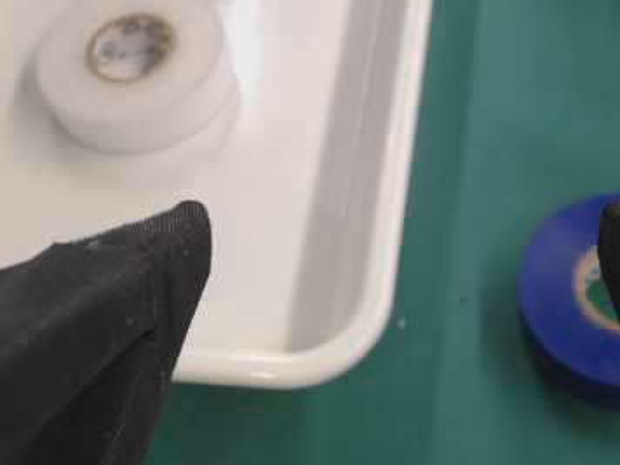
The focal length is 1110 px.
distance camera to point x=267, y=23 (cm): 48.0
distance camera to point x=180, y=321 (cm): 15.5
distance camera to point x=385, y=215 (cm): 37.0
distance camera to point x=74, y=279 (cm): 12.4
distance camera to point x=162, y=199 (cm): 43.7
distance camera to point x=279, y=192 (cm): 43.1
